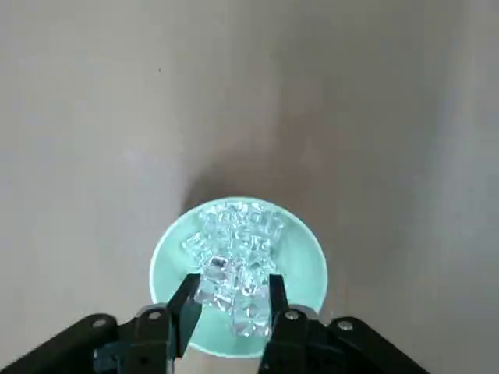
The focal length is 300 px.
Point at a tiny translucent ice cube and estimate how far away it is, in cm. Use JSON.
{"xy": [250, 311], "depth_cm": 15.3}
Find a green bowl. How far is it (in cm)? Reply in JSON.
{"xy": [300, 260], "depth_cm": 25.5}
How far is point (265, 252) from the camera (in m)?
0.261
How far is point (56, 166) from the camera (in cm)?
25.8
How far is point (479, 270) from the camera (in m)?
0.289
